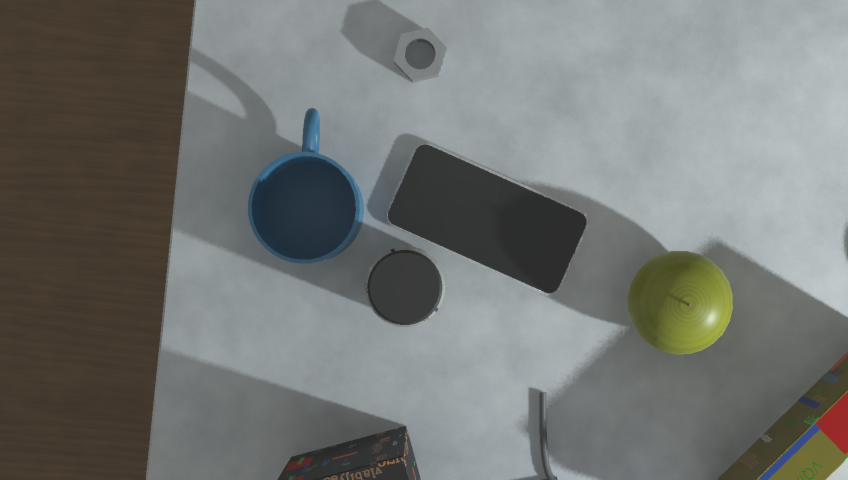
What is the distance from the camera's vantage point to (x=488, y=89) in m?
1.229

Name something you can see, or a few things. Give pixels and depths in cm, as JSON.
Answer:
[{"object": "mug", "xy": [305, 203], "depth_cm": 122.5}, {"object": "phone", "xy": [487, 218], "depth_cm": 122.1}]

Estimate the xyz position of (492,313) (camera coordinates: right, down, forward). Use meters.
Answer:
(0.056, 0.060, 1.229)

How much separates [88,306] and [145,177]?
0.198 metres

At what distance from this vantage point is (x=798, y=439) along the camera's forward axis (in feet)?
3.766

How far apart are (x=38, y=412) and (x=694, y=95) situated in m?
1.211

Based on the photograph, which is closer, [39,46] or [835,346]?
[835,346]

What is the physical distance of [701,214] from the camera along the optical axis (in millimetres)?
1229

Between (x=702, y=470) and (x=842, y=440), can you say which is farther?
(x=702, y=470)

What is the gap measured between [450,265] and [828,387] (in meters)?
0.317

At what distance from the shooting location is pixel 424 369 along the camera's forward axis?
1.229 metres

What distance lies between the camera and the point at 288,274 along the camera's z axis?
4.033ft

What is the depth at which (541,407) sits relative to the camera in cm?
122.4

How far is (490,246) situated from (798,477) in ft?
0.988

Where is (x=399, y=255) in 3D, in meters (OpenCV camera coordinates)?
(-0.018, 0.011, 1.099)

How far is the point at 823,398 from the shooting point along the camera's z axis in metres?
1.177

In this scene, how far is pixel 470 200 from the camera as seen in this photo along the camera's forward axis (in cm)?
122.1

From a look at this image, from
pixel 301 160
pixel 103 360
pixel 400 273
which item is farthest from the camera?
pixel 103 360
